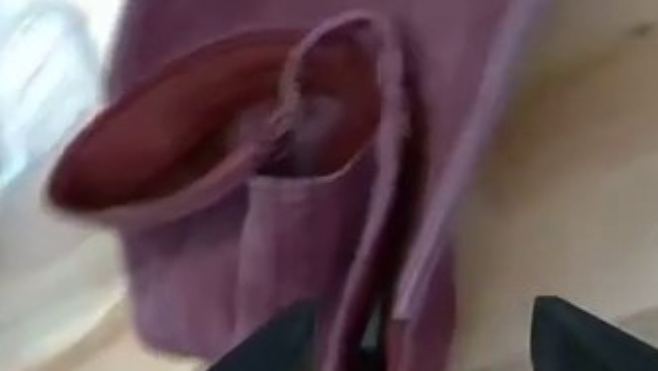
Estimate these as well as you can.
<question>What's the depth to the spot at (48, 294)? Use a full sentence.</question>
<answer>The depth of the spot at (48, 294) is 15.6 in.</answer>
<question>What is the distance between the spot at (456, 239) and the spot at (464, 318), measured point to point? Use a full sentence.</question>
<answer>The distance from the spot at (456, 239) to the spot at (464, 318) is 1.2 in.</answer>
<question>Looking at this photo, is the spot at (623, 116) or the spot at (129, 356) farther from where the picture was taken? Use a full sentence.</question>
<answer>Comparing the spot at (129, 356) and the spot at (623, 116), the more distant object is the spot at (129, 356).</answer>
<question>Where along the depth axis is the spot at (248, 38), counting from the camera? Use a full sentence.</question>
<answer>Looking through the camera, the spot at (248, 38) is about 8.7 in away.</answer>
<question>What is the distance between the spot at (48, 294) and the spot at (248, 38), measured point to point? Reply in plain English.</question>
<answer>Straight-line distance, the spot at (48, 294) to the spot at (248, 38): 9.9 in.</answer>
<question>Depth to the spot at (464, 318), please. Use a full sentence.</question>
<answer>The spot at (464, 318) is at a depth of 9.0 in.</answer>
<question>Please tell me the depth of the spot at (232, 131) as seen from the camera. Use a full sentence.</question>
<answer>The depth of the spot at (232, 131) is 9.4 in.</answer>
